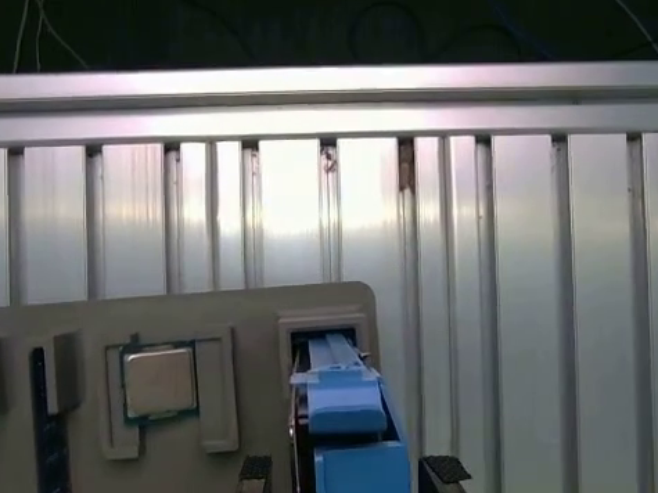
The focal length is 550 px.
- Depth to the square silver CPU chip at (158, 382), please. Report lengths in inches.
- Approximately 10.0 inches.
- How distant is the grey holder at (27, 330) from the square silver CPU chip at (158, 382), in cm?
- Approximately 7.1 centimetres.
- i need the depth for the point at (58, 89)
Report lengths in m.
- Approximately 0.277 metres.
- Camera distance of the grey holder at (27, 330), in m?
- Approximately 0.261 metres.
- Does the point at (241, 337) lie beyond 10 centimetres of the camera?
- Yes.
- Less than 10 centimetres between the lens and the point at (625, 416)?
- No.
